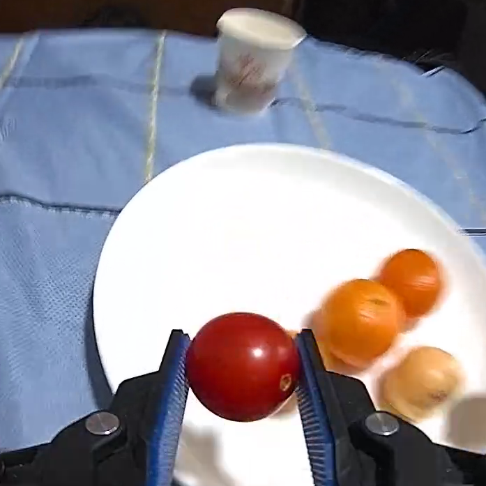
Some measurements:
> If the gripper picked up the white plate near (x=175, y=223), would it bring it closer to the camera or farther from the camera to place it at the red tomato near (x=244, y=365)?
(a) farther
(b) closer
b
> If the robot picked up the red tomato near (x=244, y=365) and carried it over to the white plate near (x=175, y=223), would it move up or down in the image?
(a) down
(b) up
b
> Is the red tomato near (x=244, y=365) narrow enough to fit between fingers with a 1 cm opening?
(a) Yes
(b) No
b
